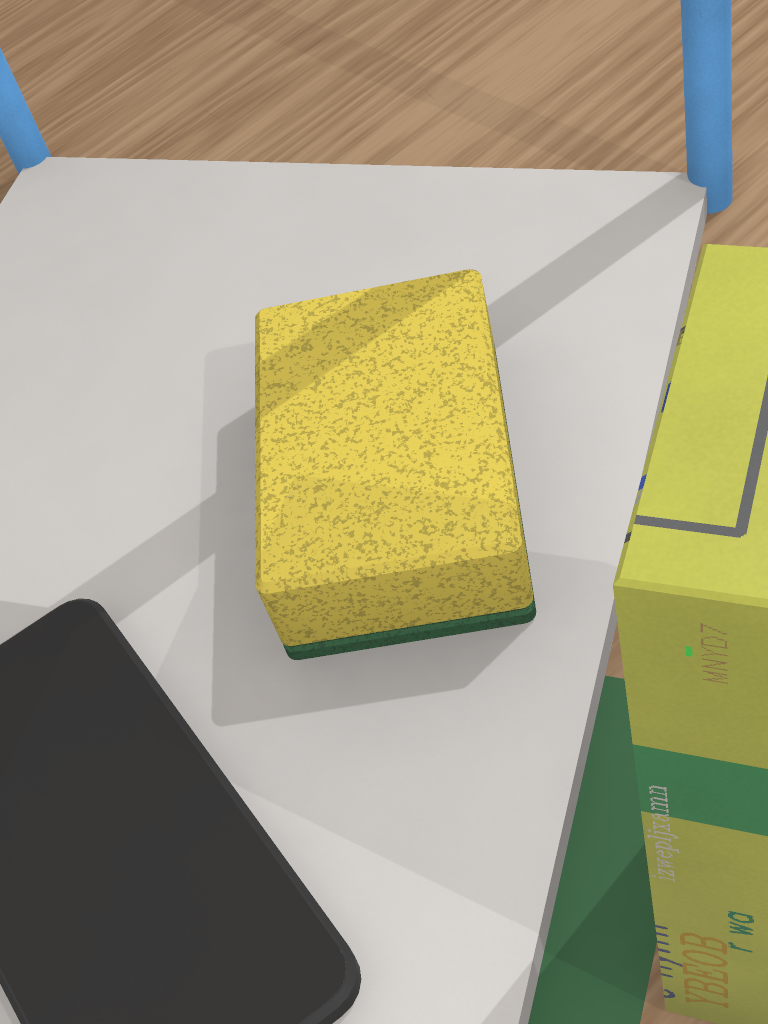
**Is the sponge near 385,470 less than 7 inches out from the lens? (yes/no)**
No

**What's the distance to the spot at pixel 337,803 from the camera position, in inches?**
13.5

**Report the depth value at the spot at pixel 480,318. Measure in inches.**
15.3

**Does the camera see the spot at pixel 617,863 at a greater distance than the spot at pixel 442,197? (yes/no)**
No

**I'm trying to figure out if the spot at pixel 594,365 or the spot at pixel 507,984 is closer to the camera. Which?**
spot at pixel 507,984

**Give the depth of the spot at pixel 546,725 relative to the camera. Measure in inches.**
13.6

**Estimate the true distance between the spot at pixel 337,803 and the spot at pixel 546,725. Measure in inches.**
2.2

